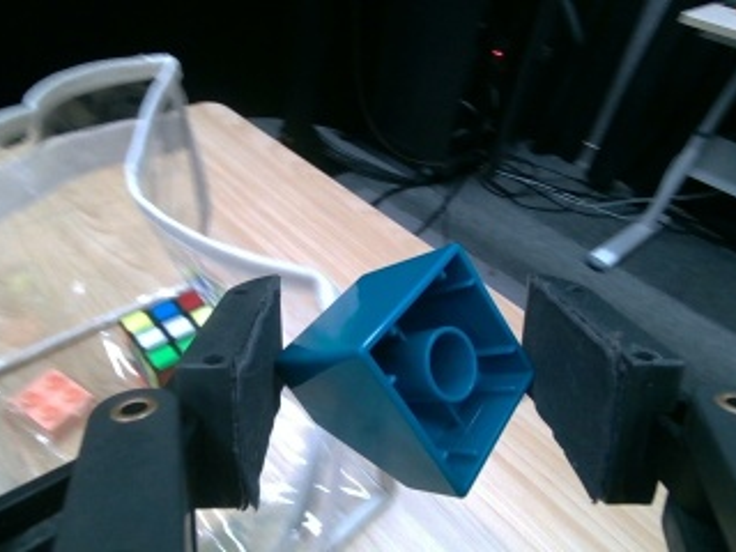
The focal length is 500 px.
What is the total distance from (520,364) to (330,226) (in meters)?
0.44

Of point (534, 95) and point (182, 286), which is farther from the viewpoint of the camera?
point (534, 95)

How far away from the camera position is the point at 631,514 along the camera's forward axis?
1.107 ft

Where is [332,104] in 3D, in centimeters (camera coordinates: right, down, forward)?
(-12.6, -60.5, 176.3)

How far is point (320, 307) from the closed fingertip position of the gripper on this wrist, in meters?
0.05

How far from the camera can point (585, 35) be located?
1819mm

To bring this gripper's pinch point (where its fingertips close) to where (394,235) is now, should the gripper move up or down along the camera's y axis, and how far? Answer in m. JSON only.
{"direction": "up", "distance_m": 0.049}

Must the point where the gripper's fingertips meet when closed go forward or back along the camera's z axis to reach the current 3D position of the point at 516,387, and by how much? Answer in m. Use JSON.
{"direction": "back", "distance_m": 0.019}

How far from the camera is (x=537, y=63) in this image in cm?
143.4

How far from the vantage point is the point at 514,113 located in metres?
1.54

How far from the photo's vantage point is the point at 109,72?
0.27 m

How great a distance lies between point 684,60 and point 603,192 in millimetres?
513

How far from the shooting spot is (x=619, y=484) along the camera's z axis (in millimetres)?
73

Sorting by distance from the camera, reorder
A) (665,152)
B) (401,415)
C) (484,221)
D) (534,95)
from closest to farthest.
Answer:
(401,415), (484,221), (665,152), (534,95)

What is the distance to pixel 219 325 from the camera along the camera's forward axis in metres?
0.08

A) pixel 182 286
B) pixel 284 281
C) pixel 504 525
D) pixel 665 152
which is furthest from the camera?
pixel 665 152

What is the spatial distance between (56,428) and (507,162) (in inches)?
78.23

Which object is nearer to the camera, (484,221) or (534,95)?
(484,221)

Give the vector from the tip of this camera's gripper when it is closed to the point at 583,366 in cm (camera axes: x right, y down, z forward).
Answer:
(2.6, 0.7, -3.5)

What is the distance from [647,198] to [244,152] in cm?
173.9

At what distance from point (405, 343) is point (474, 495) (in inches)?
11.15

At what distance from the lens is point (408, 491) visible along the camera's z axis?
12.79 inches

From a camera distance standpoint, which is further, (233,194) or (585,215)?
(585,215)

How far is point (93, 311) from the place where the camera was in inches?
15.59

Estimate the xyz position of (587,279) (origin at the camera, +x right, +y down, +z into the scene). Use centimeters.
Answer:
(68.2, 1.1, 156.3)

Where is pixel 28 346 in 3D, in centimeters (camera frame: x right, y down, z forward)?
(-25.0, 5.2, 36.3)

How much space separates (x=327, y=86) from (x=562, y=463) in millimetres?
1575
